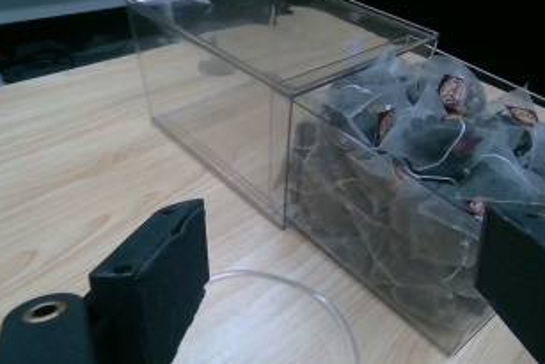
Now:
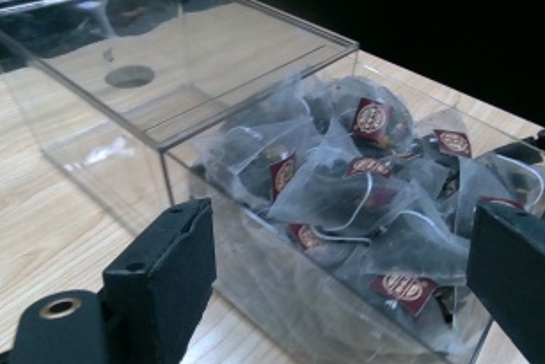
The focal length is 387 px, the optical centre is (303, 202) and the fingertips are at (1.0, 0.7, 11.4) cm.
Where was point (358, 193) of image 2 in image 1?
[452, 136]
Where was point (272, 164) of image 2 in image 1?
[379, 112]
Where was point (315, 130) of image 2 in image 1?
[406, 98]
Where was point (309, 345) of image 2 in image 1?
[392, 273]
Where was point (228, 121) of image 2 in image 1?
[334, 84]
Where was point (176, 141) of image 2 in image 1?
[303, 90]
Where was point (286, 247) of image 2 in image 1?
[392, 175]
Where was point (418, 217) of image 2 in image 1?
[499, 159]
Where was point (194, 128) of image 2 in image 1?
[314, 84]
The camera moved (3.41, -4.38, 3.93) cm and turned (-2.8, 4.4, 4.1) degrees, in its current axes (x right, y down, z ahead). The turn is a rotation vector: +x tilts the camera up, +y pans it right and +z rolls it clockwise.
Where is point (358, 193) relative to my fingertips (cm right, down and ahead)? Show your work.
Match in image 1: (452, 136)
Lens distortion: small
Without the rotation = (452, 136) rotated by (2.8, -4.4, -4.1) degrees = (414, 109)
Parallax in y = 109 − 193 = -84 px
Pixels from centre = 109 − 202 = -93 px
Depth = (focal length × move down − pixels from centre × move ahead) ÷ parallax = (387 × (-4.38) − (-93) × 3.93) ÷ (-84) = (-1695.06 − (-365.49)) ÷ (-84) = -1329.57 ÷ (-84) = 15.8 cm
Right of the camera = (x − centre x) × depth ÷ focal length = (358 − 303) × 15.8 ÷ 387 = 2.2 cm
Down from the camera = (y − centre y) × depth ÷ focal length = (193 − 202) × 15.8 ÷ 387 = -0.4 cm
From the fingertips = (right, down, depth) − fingertips = (2.2, -0.4, 15.8) − (1.0, 0.7, 11.4) = (1.2, -1.1, 4.4) cm
Between the fingers? no
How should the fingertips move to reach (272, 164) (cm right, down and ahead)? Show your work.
Match in image 1: (379, 112)
Lens distortion: small
Without the rotation = (379, 112) rotated by (2.8, -4.4, -4.1) degrees = (342, 89)
Parallax in y = 89 − 164 = -75 px
Pixels from centre = 89 − 202 = -113 px
Depth = (focal length × move down − pixels from centre × move ahead) ÷ parallax = (387 × (-4.38) − (-113) × 3.93) ÷ (-75) = (-1695.06 − (-444.09)) ÷ (-75) = -1250.97 ÷ (-75) = 16.7 cm
Right of the camera = (x − centre x) × depth ÷ focal length = (272 − 303) × 16.7 ÷ 387 = -1.3 cm
Down from the camera = (y − centre y) × depth ÷ focal length = (164 − 202) × 16.7 ÷ 387 = -1.6 cm
From the fingertips = (right, down, depth) − fingertips = (-1.3, -1.6, 16.7) − (1.0, 0.7, 11.4) = (-2.3, -2.3, 5.3) cm
Between the fingers? no
